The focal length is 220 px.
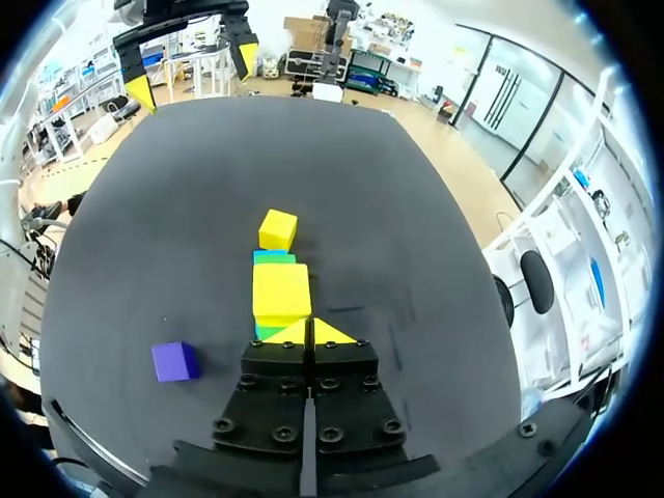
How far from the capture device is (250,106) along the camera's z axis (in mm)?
413

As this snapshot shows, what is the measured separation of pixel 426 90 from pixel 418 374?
5034 millimetres

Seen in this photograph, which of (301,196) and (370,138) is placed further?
(370,138)

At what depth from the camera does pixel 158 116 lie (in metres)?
0.357

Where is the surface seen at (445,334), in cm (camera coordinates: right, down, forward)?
(14.5, 10.6, 20.4)

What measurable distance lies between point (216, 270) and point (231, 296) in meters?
0.032

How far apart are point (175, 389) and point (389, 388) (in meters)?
0.195

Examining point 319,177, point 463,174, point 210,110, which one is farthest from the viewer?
point 463,174

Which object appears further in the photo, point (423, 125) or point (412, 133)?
point (423, 125)

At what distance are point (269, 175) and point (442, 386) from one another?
33.9 cm

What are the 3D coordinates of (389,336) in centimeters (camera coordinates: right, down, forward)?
(7.1, 9.4, 19.5)

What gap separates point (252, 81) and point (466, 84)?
3960 millimetres

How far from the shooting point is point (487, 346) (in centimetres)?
20.0

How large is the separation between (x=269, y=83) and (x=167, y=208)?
3.273 metres

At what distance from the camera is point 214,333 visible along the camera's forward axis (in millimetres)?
167

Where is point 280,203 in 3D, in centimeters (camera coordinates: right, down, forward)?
(-4.6, -4.7, 26.4)

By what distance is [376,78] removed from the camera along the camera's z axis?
9.495 feet

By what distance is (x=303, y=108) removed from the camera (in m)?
0.441

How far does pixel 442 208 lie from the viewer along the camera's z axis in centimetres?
32.8

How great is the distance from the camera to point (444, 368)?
7.09 inches

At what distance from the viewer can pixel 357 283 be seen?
8.77 inches

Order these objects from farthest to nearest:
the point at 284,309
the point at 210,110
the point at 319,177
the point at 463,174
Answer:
the point at 463,174, the point at 210,110, the point at 319,177, the point at 284,309

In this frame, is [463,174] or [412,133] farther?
[412,133]
